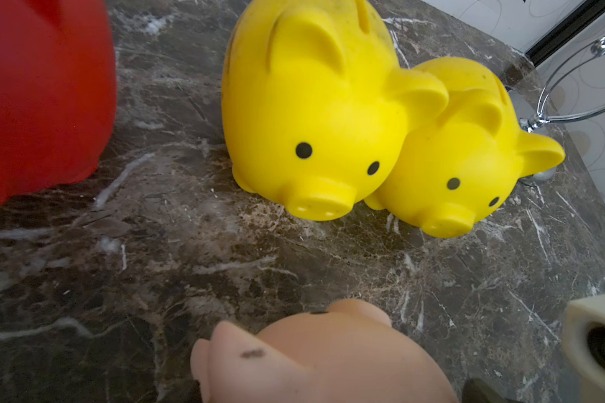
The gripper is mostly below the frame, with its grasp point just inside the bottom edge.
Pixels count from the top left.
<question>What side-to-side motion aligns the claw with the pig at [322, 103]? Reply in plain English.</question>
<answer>Centering the tool tip on the pig at [322, 103] calls for a sideways translation of 3 mm to the left.</answer>
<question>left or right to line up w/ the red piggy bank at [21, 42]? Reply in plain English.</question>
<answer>To center on the red piggy bank at [21, 42], the arm must translate left.</answer>
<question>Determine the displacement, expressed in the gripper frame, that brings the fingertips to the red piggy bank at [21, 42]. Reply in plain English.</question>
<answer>Using the gripper's own axes, the move from the fingertips to the red piggy bank at [21, 42] is 83 mm to the left, 98 mm up and 27 mm forward.</answer>
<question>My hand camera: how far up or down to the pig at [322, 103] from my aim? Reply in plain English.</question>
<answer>In the wrist view, the vertical jog that puts the tool tip in line with the pig at [322, 103] is 81 mm up.</answer>
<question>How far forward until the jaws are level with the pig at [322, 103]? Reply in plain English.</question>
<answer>The forward distance from the fingertips along the tool axis to the pig at [322, 103] is 63 mm.</answer>
